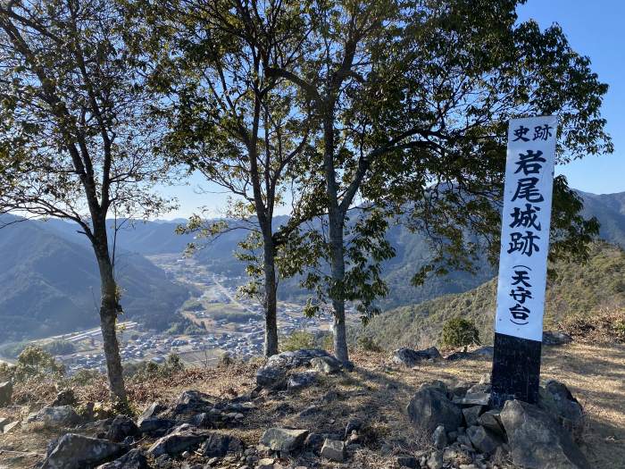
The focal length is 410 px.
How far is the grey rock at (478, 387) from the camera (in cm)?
619.1
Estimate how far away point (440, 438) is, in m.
5.129
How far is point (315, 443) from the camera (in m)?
5.316
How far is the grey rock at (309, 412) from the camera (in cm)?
664.8
